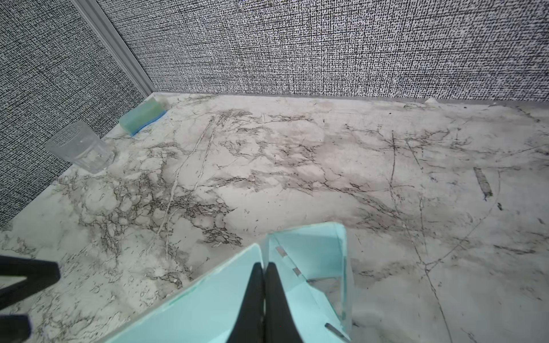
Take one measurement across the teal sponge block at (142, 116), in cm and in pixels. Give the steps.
Physical size ≈ 5.7 cm
Edge pixels: (136, 107), (147, 124)
Apparent size = √((147 - 136)² + (124 - 107)²) = 20 px
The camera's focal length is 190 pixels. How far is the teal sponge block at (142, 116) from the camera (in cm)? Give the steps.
Depth = focal length × physical size / apparent size = 190 × 5.7 / 20 = 54.1 cm
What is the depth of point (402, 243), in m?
0.219
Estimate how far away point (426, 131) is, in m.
0.300
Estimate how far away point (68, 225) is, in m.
0.375
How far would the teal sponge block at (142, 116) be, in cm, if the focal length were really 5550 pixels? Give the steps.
Depth = focal length × physical size / apparent size = 5550 × 5.7 / 20 = 1581.8 cm
